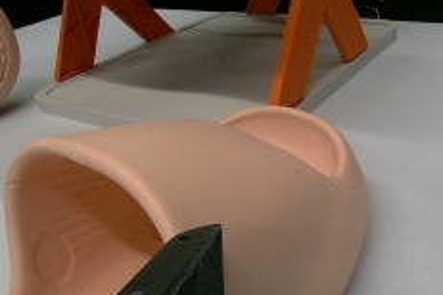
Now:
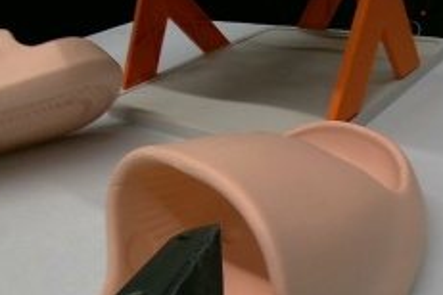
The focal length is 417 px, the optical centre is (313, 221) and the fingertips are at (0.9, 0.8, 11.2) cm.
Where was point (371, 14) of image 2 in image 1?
out of view
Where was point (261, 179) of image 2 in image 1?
[171, 169]
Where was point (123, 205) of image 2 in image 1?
[25, 205]
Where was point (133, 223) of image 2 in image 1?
[40, 223]
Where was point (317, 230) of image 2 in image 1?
[235, 222]
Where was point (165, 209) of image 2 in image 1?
[81, 207]
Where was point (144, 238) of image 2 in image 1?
[56, 239]
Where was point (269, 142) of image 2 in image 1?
[191, 130]
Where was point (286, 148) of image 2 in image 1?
[210, 136]
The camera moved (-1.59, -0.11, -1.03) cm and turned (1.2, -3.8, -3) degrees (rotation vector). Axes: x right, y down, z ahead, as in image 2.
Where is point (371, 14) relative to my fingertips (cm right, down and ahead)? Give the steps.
Same point in image 1: out of view, so can't triangulate
Depth by eye ≈ 27.4 cm
Right of the camera = (x - centre x) * depth / focal length = (371 - 313) * 27.4 / 417 = 3.8 cm
Down from the camera = (y - centre y) * depth / focal length = (14 - 221) * 27.4 / 417 = -13.6 cm
From the fingertips = (right, down, depth) - fingertips = (3.8, -13.6, 27.4) - (0.9, 0.8, 11.2) = (2.9, -14.4, 16.2) cm
Would closing now pinch that exact spot? no
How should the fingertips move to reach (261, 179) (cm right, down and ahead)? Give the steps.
Same point in image 1: (171, 169)
Lens distortion: small
Corrected for the turn = (171, 169) rotated by (-1.2, 3.8, 3) degrees = (204, 172)
Parallax in x = 204 - 261 = -57 px
Pixels from centre = 204 - 313 = -109 px
Depth = (focal length * move right - pixels from centre * move ahead) / parallax = (417 * (-1.59) - (-109) * (-1.03)) / (-57) = (-663.03 - 112.27) / (-57) = -775.3 / (-57) = 13.6 cm
Right of the camera = (x - centre x) * depth / focal length = (261 - 313) * 13.6 / 417 = -1.7 cm
Down from the camera = (y - centre y) * depth / focal length = (179 - 221) * 13.6 / 417 = -1.4 cm
From the fingertips = (right, down, depth) - fingertips = (-1.7, -1.4, 13.6) - (0.9, 0.8, 11.2) = (-2.6, -2.2, 2.4) cm
Would closing now pinch that exact spot? no
